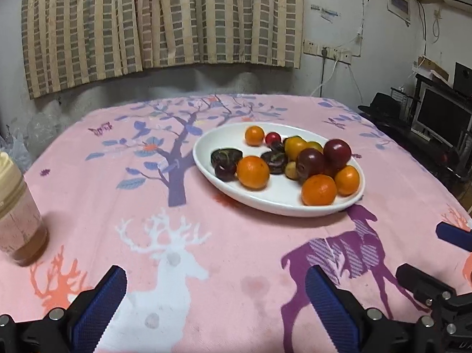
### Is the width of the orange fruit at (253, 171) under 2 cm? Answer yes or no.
No.

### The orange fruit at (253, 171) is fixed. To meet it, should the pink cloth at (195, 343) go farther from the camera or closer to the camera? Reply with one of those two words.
Farther.

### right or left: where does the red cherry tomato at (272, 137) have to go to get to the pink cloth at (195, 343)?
Left.

